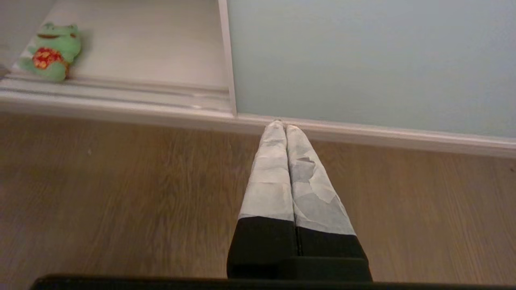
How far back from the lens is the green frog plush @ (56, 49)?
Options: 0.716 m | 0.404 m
0.716 m
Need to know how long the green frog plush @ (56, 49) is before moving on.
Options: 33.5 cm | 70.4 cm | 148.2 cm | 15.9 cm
15.9 cm
